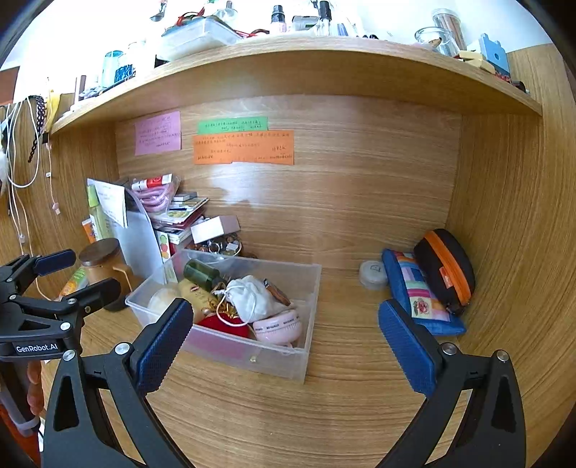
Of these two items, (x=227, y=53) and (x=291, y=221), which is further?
(x=291, y=221)

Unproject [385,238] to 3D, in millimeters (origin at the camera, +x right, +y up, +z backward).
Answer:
(201, 1, -414)

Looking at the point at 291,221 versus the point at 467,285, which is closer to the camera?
the point at 467,285

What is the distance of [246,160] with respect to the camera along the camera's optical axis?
40.2 cm

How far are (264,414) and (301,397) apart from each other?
4.9 cm

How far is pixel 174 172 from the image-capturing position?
43.7 centimetres

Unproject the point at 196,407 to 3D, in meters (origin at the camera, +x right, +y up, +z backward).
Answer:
(-0.105, -0.201, -0.193)

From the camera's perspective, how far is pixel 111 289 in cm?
12.8

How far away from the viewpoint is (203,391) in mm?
216

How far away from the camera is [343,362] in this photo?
10.34 inches

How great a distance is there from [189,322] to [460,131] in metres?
0.486

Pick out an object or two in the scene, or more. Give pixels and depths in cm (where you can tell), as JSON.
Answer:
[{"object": "clear plastic bin", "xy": [310, 288]}, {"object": "pink round case", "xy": [279, 326], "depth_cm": 25.5}, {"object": "small white round tin", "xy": [373, 275], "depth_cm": 39.6}, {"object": "blue patchwork pouch", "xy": [418, 295], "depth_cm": 28.1}, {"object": "white drawstring pouch", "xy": [252, 299], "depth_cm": 28.1}]

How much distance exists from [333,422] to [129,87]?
473 mm

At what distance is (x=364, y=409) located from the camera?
194 millimetres

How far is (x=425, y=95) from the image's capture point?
229 millimetres

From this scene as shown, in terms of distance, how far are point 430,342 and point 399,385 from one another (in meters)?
0.235

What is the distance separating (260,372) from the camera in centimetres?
25.0
